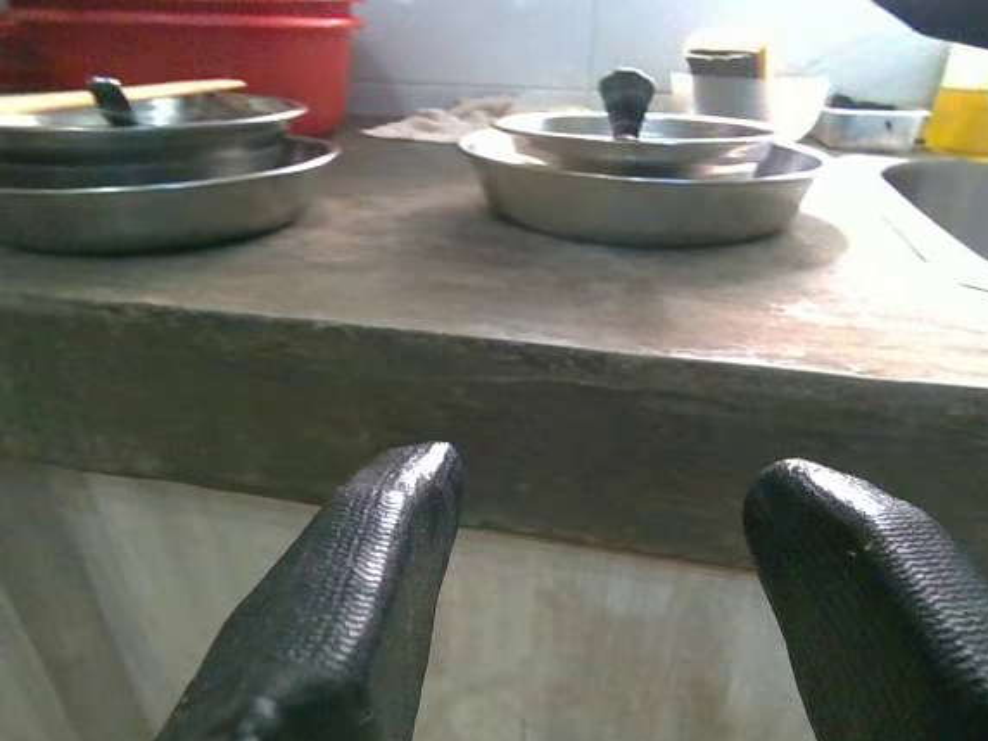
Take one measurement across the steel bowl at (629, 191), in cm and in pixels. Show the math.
True size ≈ 15.2 cm
Edge pixels: (480, 184), (800, 199)
Apparent size = √((800 − 480)² + (199 − 184)²) = 320 px
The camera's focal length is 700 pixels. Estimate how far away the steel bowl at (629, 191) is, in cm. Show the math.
Depth = focal length × true size ÷ apparent size = 700 × 15.2 ÷ 320 = 33.2 cm
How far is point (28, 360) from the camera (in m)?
0.265
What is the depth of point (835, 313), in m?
0.250
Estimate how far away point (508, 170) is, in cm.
31.6
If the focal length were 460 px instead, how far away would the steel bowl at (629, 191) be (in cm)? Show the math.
Depth = focal length × true size ÷ apparent size = 460 × 15.2 ÷ 320 = 21.9 cm
